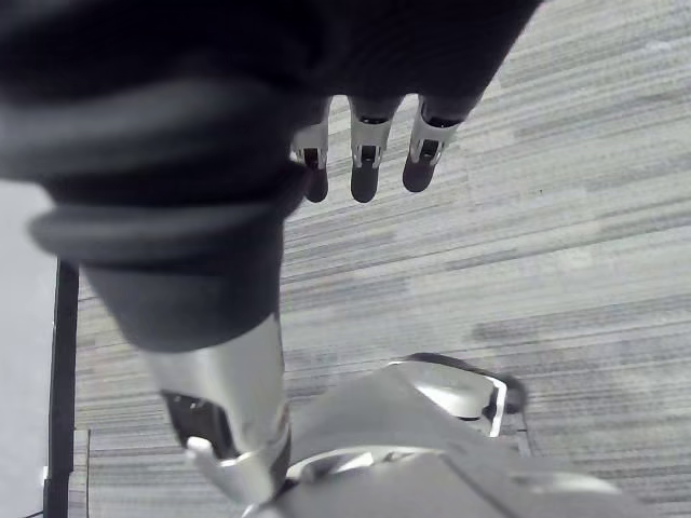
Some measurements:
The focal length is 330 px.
Prompt: Depth of the spot at (423, 467) from the viewer? No need to be exact.
Response: It's about 21 cm away.

Prompt: What's the z-distance of the spot at (528, 298) from the camera? No need to be exact.
Response: Its depth is about 56 cm.

Prompt: what depth is the spot at (257, 401) at
No need to be exact.
Response: 7 cm from the camera.

Prompt: please estimate depth for the spot at (639, 283)
No need to be exact.
Response: 51 cm or so.

Prompt: What depth would a depth sensor at the camera report for the spot at (552, 107)? No need to be exact.
Response: Roughly 61 cm.

